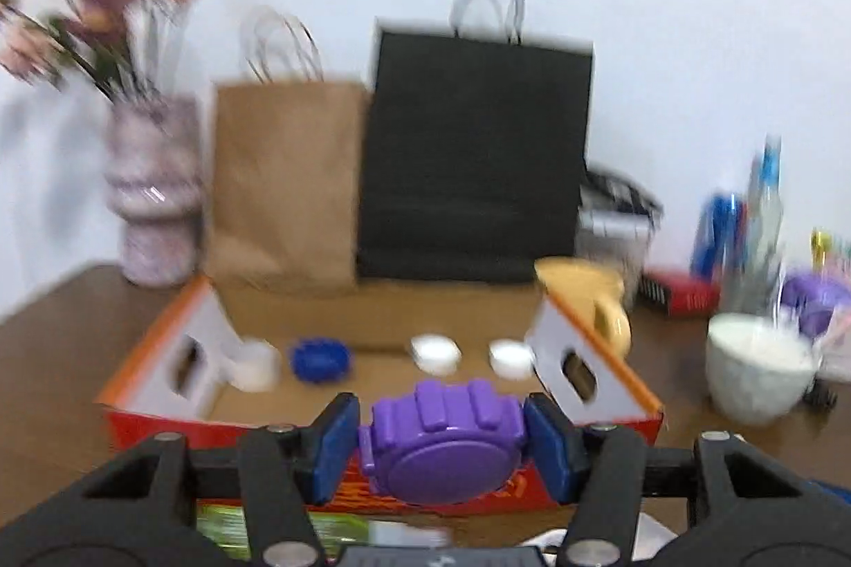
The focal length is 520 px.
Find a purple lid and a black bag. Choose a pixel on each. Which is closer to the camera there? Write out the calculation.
Purple lid: pixel (440, 442), depth ≈ 12.8 cm
Black bag: pixel (474, 127), depth ≈ 56.3 cm
Comparison: 12.8 < 56.3
Closer: purple lid
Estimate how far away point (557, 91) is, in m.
0.552
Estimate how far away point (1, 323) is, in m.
0.431
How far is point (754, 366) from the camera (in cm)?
36.9
